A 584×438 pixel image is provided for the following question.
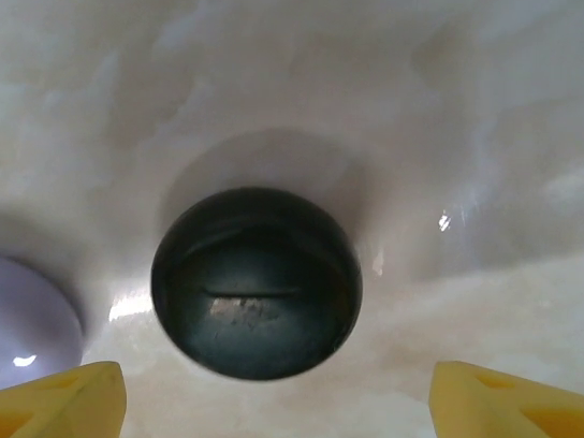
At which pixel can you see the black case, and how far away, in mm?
(256, 283), 88 mm

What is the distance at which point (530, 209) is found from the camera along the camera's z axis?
0.10 m

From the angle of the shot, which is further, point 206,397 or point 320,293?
point 206,397

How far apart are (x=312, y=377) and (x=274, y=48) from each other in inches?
3.59

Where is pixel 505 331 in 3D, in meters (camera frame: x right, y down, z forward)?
(0.059, 0.031, 0.119)

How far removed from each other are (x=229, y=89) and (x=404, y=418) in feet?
0.36

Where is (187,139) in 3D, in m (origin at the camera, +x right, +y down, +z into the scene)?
(-0.024, -0.018, 0.096)

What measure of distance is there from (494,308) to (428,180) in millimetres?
43

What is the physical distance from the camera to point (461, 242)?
4.22 inches

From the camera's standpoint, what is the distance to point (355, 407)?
130 millimetres

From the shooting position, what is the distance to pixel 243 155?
98 millimetres

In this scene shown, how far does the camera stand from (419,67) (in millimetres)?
90

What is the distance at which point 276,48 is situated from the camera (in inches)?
3.48

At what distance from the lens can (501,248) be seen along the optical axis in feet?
0.35

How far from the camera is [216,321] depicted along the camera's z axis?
0.299ft

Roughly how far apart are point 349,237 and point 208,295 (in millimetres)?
38

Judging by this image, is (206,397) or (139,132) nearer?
(139,132)

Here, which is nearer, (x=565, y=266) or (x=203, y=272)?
(x=203, y=272)
